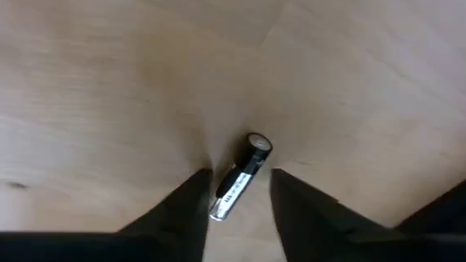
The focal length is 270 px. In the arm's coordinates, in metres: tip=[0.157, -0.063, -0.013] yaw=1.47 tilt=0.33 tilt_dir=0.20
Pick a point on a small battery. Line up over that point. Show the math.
Small battery: pixel (240, 175)
Where the gripper would land: (243, 176)
Error right in the image: about -0.003 m
Error up in the image: about 0.009 m
Image right, in the arm's axes = (cos(yaw), sin(yaw)) = (cos(1.47), sin(1.47)) = (0.101, 0.995)
Image up, in the arm's axes = (-sin(yaw), cos(yaw)) = (-0.995, 0.101)
Move = error right * image right + error up * image up = -0.003 * (0.101, 0.995) + 0.009 * (-0.995, 0.101) = (-0.009, -0.002) m
Target = tip + move = (0.157, -0.063) + (-0.009, -0.002) = (0.148, -0.065) m
Distance to move = sqrt((-0.009)^2 + (-0.002)^2) = 0.009 m
Lined up before the move (within 0.02 m)? 0.009 < 0.02, so yes
